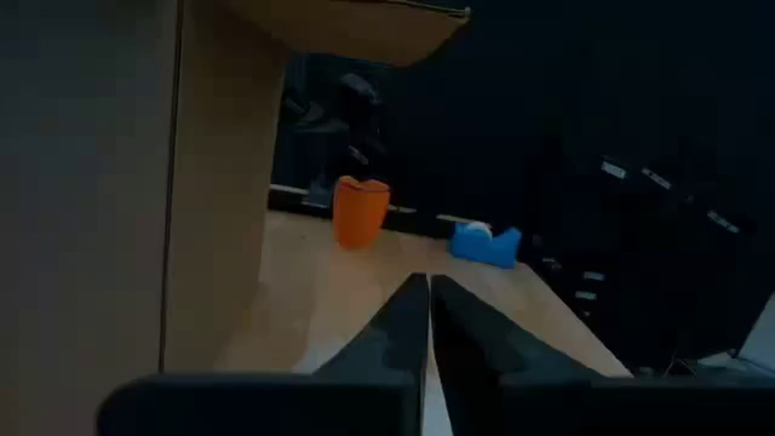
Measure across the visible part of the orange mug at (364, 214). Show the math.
True size ≈ 7.8 cm
Opposite edges: (333, 209), (383, 218)
Size in the image = √((383 − 333)² + (218 − 209)²) = 51 px
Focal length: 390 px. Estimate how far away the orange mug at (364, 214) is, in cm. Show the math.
Distance = focal length × true size / size in the image = 390 × 7.8 / 51 = 59.6 cm
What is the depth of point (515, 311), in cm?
50.5
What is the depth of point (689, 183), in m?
0.804
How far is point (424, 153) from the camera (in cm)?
79.5
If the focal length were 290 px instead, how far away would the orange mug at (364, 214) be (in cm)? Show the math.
Distance = focal length × true size / size in the image = 290 × 7.8 / 51 = 44.4 cm
